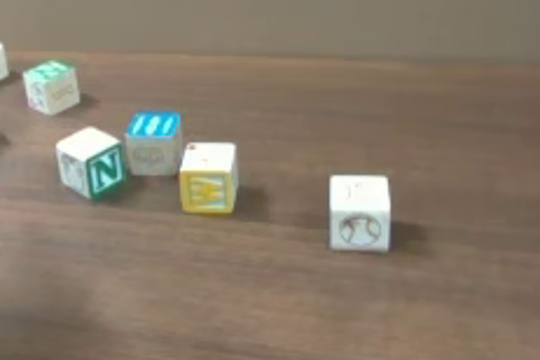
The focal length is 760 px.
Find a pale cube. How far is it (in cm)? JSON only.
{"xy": [358, 192], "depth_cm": 39.8}
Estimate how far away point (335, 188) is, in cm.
40.2
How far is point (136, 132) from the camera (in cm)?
47.9
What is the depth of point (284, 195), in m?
0.455
